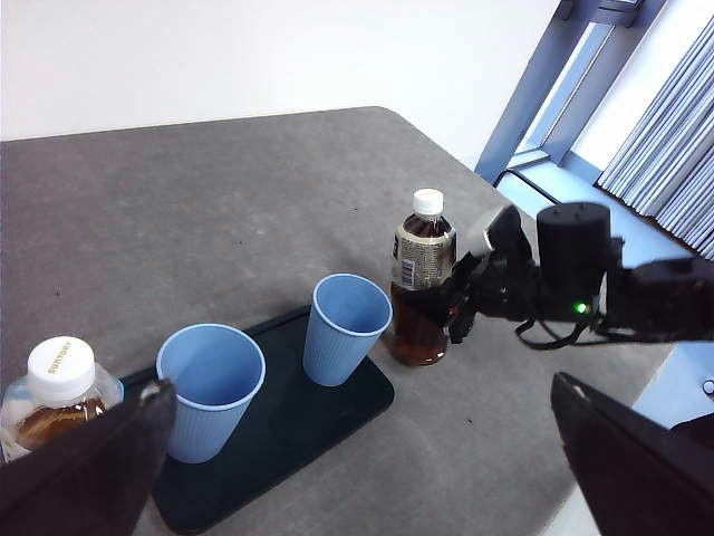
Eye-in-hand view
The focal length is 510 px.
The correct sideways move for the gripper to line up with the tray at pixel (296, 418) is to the left.
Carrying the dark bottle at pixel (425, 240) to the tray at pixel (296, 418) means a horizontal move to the left in the frame.
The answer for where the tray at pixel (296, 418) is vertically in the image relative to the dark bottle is down.
